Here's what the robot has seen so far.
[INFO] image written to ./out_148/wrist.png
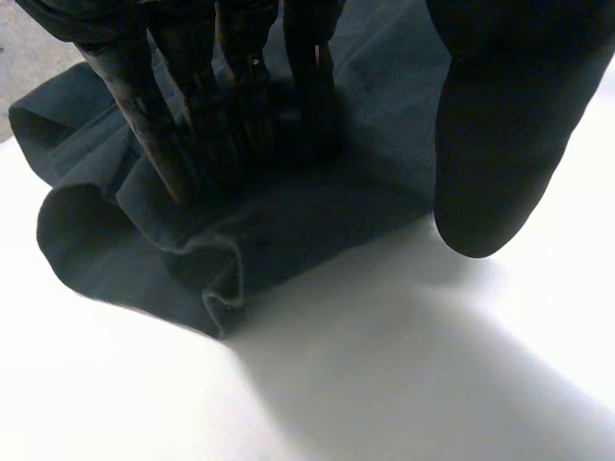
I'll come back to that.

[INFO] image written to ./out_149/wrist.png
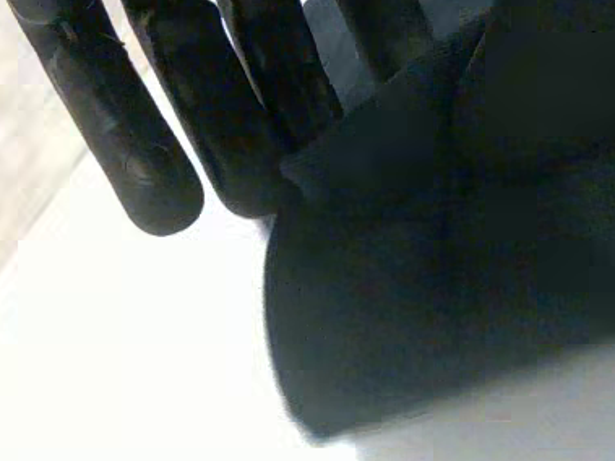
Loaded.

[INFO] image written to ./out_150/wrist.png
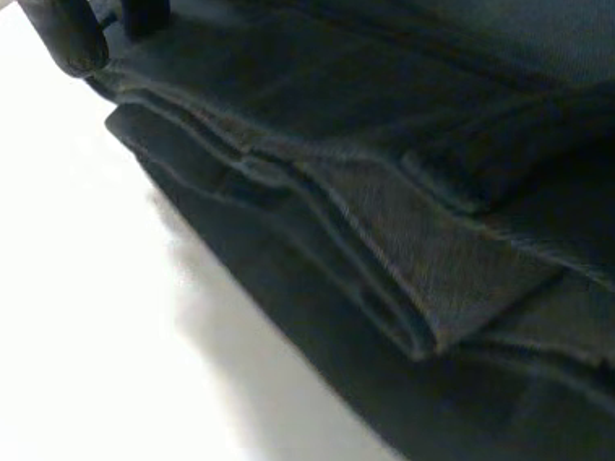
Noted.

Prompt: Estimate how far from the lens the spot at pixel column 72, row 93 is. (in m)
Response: 0.350 m.

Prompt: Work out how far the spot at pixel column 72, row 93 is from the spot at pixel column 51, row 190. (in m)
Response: 0.094 m.

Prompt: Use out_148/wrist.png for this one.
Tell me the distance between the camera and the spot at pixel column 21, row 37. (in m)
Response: 0.578 m.

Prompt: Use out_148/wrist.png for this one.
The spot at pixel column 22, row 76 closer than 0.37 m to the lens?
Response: No.

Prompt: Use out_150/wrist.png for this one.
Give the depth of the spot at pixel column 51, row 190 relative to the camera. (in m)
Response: 0.278 m.

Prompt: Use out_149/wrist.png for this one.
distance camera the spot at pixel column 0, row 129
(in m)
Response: 0.504 m.

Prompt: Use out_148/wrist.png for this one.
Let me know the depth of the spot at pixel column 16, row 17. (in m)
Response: 0.566 m.

